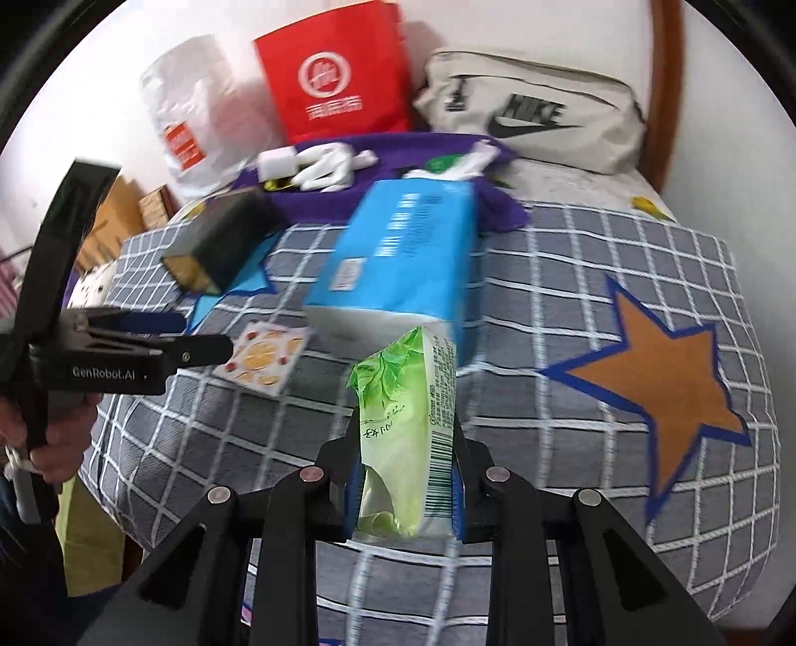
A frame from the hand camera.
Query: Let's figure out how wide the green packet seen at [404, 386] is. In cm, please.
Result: 3.1 centimeters
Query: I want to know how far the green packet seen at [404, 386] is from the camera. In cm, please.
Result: 10.0 centimeters
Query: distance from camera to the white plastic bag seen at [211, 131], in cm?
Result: 35.2 centimeters
